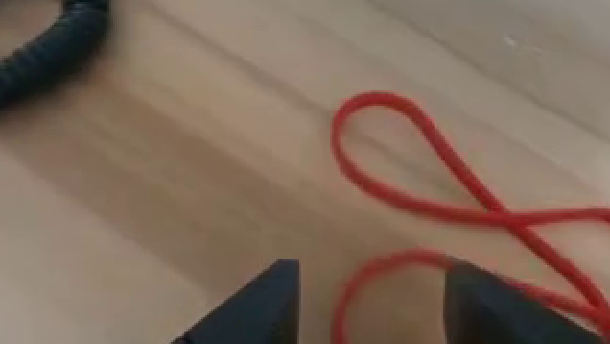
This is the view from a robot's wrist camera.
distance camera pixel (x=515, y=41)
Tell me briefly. 16.8 cm from the camera.
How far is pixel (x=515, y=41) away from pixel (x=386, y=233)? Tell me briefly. 7.1 cm
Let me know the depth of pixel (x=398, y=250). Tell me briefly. Roughly 13.3 cm.
